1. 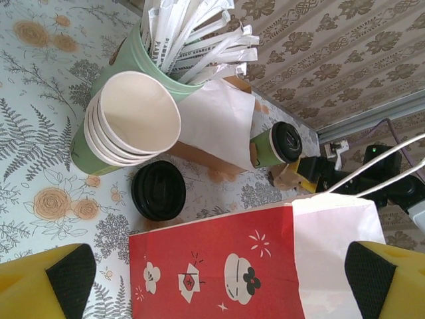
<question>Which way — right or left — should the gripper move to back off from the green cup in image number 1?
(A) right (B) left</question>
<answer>B</answer>
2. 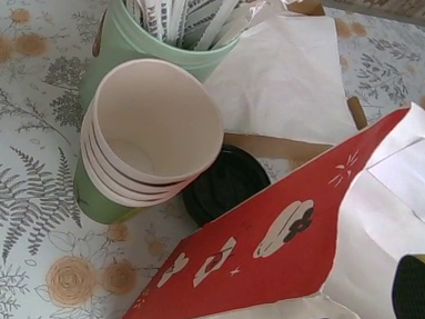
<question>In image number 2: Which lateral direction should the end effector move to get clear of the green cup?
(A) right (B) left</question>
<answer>A</answer>
